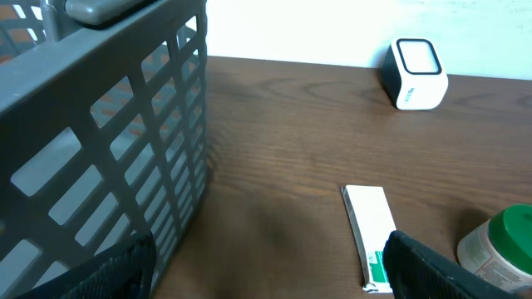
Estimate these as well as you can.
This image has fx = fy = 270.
How far does the hand need to go straight ahead to be even with the green lid located at 510,223, in inches?
Answer:
~5.1 inches.
Determine the left-right offset of the green lid located at 510,223 from the fingertips. Answer in inches.
Answer:
9.2 inches to the right.
